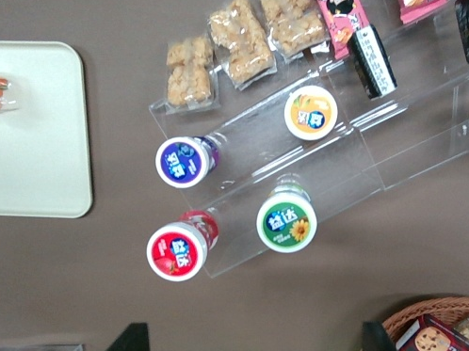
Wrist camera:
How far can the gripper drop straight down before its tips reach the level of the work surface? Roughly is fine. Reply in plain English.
The drop is 41 centimeters.
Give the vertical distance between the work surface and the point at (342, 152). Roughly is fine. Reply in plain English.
Its height is 0 centimeters.
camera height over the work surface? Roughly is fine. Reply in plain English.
It's 55 centimeters up.
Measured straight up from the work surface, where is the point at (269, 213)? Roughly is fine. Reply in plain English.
It's 23 centimeters up.
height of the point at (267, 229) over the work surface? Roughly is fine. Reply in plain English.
It's 23 centimeters up.
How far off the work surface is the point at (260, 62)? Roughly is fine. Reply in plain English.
Its height is 6 centimeters.
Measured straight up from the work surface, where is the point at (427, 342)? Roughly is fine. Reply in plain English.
Its height is 8 centimeters.
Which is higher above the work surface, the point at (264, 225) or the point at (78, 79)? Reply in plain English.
The point at (264, 225) is higher.
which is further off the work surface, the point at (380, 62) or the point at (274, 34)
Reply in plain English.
The point at (380, 62) is higher.
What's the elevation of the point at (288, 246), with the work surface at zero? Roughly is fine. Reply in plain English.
It's 23 centimeters up.
